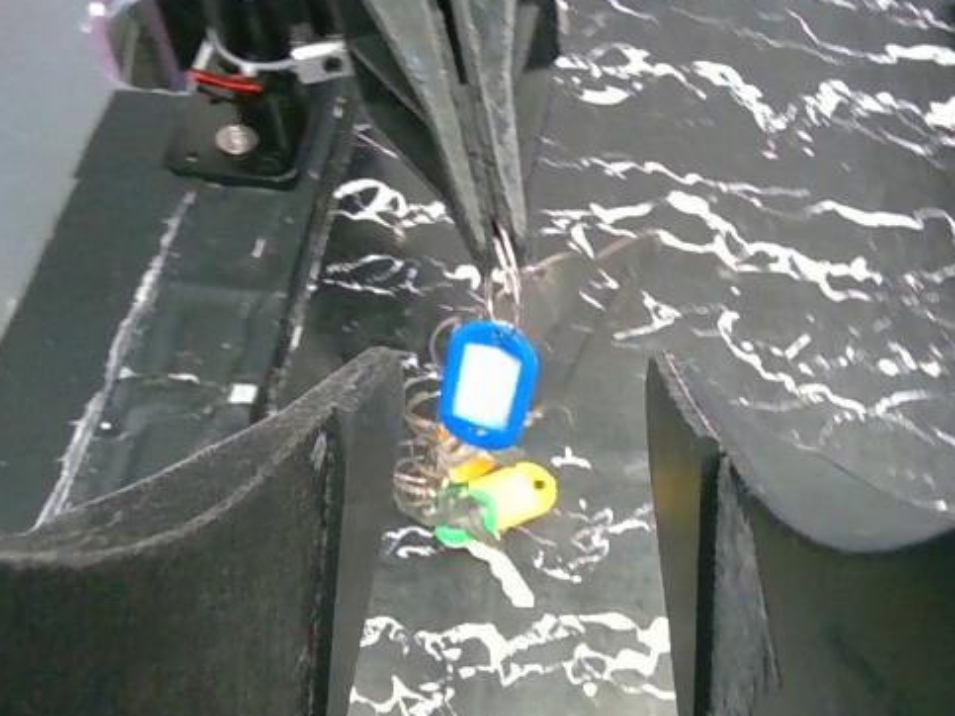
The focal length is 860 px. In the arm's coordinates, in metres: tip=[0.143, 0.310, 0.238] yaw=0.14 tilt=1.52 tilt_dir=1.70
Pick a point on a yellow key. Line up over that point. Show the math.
Yellow key: pixel (511, 497)
Spot straight below the gripper: (486, 661)
Offset right in the picture: about 0.007 m
Offset up in the picture: about 0.060 m
Picture right, in the arm's axes = (cos(yaw), sin(yaw)) = (cos(0.14), sin(0.14)) = (0.990, 0.140)
Picture up, in the arm's axes = (-sin(yaw), cos(yaw)) = (-0.140, 0.990)
Move = offset right * picture right + offset up * picture up = 0.007 * (0.990, 0.140) + 0.060 * (-0.140, 0.990) = (-0.001, 0.060) m
Target = tip + move = (0.143, 0.310) + (-0.001, 0.060) = (0.142, 0.370) m
Distance to move = sqrt((-0.001)^2 + 0.060^2) = 0.060 m
Lined up before the move (within 0.02 m)? 0.060 >= 0.02, so no
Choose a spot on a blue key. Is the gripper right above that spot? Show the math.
Blue key: pixel (489, 382)
Spot straight below the gripper: (486, 661)
Offset right in the picture: about -0.004 m
Offset up in the picture: about 0.020 m
Picture right, in the arm's axes = (cos(yaw), sin(yaw)) = (cos(0.14), sin(0.14)) = (0.990, 0.140)
Picture up, in the arm's axes = (-sin(yaw), cos(yaw)) = (-0.140, 0.990)
Move = offset right * picture right + offset up * picture up = -0.004 * (0.990, 0.140) + 0.020 * (-0.140, 0.990) = (-0.007, 0.019) m
Target = tip + move = (0.143, 0.310) + (-0.007, 0.019) = (0.136, 0.329) m
Distance to move = sqrt((-0.007)^2 + 0.019^2) = 0.02025 m
Lined up (within 0.02 m)? 0.02025 >= 0.02, so no
